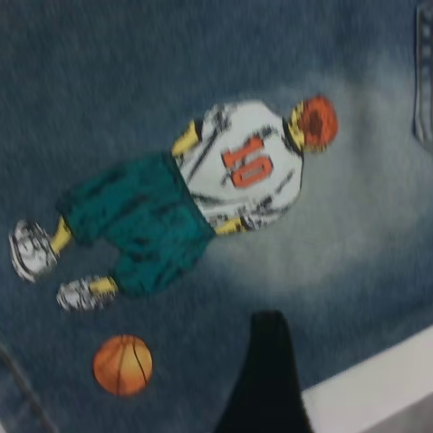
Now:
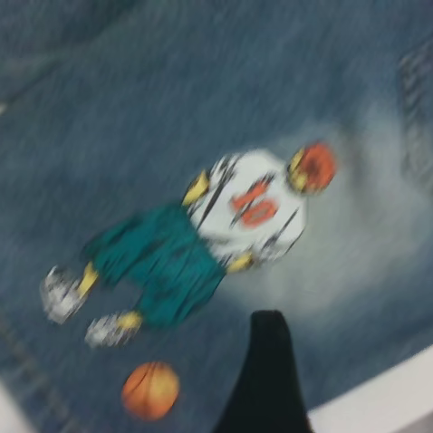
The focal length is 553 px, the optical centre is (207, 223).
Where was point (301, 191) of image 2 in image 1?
[300, 149]
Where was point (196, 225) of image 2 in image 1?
[184, 180]
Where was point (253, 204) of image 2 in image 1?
[246, 161]
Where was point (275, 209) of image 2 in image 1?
[271, 168]
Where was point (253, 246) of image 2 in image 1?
[244, 208]
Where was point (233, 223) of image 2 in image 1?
[224, 181]
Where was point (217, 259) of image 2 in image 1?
[205, 220]
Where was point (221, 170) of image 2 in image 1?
[214, 120]
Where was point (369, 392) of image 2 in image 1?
[360, 369]
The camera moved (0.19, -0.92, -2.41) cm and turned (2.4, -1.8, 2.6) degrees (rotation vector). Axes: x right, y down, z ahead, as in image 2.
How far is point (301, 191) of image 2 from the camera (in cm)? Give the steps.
Match in image 1: (300, 149)
Lens distortion: small
Without the rotation = (300, 149) rotated by (-2.4, 1.8, -2.6) degrees = (315, 168)
Shift in y = 168 − 191 = -23 px
Pixels from centre = 168 − 223 = -55 px
Depth = (focal length × move down − pixels from centre × move ahead) ÷ shift = (553 × (-0.92) − (-55) × (-2.41)) ÷ (-23) = (-508.76 − 132.55) ÷ (-23) = -641.31 ÷ (-23) = 27.9 cm
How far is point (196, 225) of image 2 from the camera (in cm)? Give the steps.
Match in image 1: (184, 180)
Lens distortion: small
Without the rotation = (184, 180) rotated by (-2.4, 1.8, -2.6) degrees = (200, 204)
Shift in y = 204 − 225 = -21 px
Pixels from centre = 204 − 223 = -19 px
Depth = (focal length × move down − pixels from centre × move ahead) ÷ shift = (553 × (-0.92) − (-19) × (-2.41)) ÷ (-21) = (-508.76 − 45.79) ÷ (-21) = -554.55 ÷ (-21) = 26.4 cm
